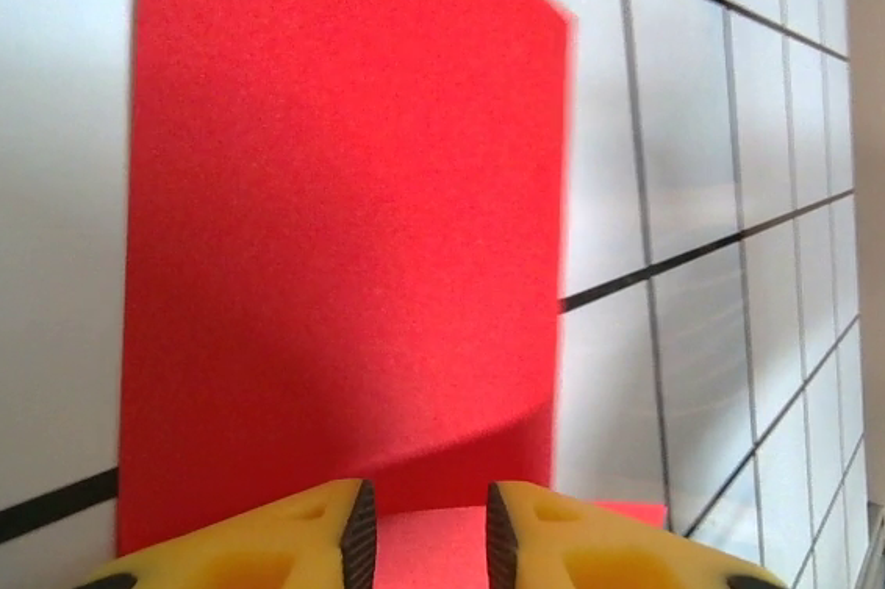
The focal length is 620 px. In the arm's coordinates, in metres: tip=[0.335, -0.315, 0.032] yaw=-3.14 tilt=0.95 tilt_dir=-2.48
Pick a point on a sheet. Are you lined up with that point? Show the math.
Sheet: at (347, 216)
Spot straight below the gripper: (340, 483)
Offset right in the picture ≈ 0.000 m
Offset up in the picture ≈ 0.047 m
Picture right, in the arm's axes = (cos(yaw), sin(yaw)) = (cos(-3.14), sin(-3.14)) = (-1.000, -0.002)
Picture up, in the arm's axes = (-sin(yaw), cos(yaw)) = (0.002, -1.000)
Move = offset right * picture right + offset up * picture up = 0.000 * (-1.000, -0.002) + 0.047 * (0.002, -1.000) = (0.000, -0.047) m
Goal = tip + move = (0.335, -0.315) + (0.000, -0.047) = (0.335, -0.362) m
Length of the move = sqrt(0.000^2 + (-0.047)^2) = 0.047 m
Lined up (within 0.02 m)? 0.047 >= 0.02, so no
